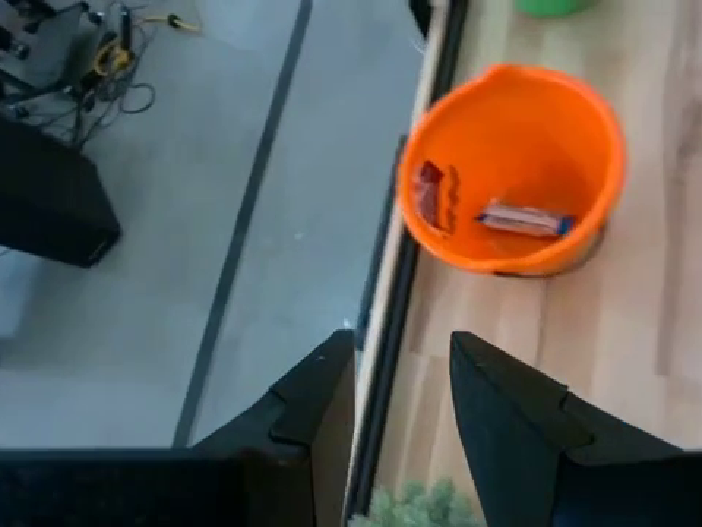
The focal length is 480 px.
Query: Need depth of the dark frame rail at 392,293 from the camera. Report lengths in meters. No need to be exact. Leave out the unit.
Result: 0.5
Query: Pixel 103,73 is how far from the camera, in meters? No need to be exact. Leave out the unit.
Result: 2.6
Query: What's the camera depth reading for pixel 91,280, in meters? No need to be exact. Leave out the unit.
Result: 2.2
